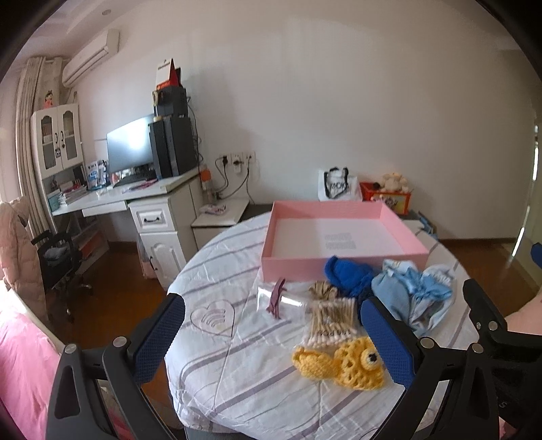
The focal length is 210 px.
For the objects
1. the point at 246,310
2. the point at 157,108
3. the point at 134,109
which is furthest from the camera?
the point at 134,109

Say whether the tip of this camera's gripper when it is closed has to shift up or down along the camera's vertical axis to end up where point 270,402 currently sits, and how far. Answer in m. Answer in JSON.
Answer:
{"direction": "down", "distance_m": 0.137}

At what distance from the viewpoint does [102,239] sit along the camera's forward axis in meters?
1.929

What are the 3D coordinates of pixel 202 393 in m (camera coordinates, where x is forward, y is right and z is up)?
(0.189, -0.083, -0.180)

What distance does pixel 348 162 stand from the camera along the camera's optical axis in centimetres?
154.7

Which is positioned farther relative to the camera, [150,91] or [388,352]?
[150,91]

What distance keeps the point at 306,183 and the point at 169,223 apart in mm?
1065

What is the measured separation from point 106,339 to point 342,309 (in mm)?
1522

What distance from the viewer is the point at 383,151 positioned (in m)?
1.471

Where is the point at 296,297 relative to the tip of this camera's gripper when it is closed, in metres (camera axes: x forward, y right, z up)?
(0.147, 0.030, -0.045)

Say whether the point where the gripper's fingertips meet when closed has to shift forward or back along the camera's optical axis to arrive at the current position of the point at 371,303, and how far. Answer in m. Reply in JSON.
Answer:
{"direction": "back", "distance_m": 0.033}

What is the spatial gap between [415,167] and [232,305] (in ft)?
6.207

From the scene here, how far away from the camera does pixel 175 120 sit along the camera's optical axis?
3.864 feet

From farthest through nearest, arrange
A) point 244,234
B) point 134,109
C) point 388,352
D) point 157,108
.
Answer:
point 134,109 > point 157,108 > point 244,234 > point 388,352

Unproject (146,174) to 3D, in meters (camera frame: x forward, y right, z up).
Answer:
(1.455, -1.038, 0.515)

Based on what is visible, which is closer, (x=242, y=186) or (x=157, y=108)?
(x=157, y=108)

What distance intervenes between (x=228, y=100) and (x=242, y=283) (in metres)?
1.557

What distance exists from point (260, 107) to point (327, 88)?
0.535 meters

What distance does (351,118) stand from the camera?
1381mm

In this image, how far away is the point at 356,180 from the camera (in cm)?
145.0

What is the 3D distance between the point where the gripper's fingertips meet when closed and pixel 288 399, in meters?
0.140

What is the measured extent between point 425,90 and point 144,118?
2401 mm

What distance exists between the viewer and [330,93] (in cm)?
130.5

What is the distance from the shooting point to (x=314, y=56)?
115.7 centimetres

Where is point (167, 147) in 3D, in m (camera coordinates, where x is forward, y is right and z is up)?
(1.239, -0.730, 0.618)

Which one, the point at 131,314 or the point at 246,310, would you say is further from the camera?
the point at 131,314

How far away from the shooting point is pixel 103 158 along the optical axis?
5.372 ft
